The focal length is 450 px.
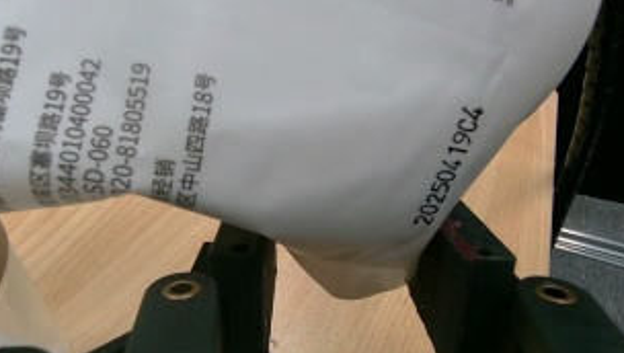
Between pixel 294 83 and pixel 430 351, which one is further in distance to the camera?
pixel 430 351

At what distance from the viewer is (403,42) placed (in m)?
0.062

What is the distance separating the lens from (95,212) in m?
0.228

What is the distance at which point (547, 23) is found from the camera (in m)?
0.061

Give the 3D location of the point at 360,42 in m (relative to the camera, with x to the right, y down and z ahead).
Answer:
(0.006, -0.018, 0.061)

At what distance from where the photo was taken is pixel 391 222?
0.231 feet

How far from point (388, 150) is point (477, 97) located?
14 mm

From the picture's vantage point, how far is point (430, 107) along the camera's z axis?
2.51 inches

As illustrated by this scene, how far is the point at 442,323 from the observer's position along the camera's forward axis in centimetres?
8.0

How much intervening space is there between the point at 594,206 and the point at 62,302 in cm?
126.6

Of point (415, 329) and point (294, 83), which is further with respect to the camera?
point (415, 329)

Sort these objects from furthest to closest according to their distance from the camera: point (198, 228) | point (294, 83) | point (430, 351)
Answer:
point (198, 228) → point (430, 351) → point (294, 83)

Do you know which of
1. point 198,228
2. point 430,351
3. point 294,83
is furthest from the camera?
point 198,228

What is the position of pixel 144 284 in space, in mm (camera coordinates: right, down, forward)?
(-73, 47, 189)

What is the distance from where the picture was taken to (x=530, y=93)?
6.4 centimetres

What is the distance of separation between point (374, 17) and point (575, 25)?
0.026m

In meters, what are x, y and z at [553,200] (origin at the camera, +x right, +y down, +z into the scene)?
(0.132, 0.013, 0.247)

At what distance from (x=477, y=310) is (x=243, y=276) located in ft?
0.127

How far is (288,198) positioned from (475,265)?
0.103ft

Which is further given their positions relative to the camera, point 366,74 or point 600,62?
point 600,62

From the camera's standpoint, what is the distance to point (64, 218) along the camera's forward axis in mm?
224

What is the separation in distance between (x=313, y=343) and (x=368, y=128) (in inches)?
4.91

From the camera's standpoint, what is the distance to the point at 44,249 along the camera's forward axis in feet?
0.673
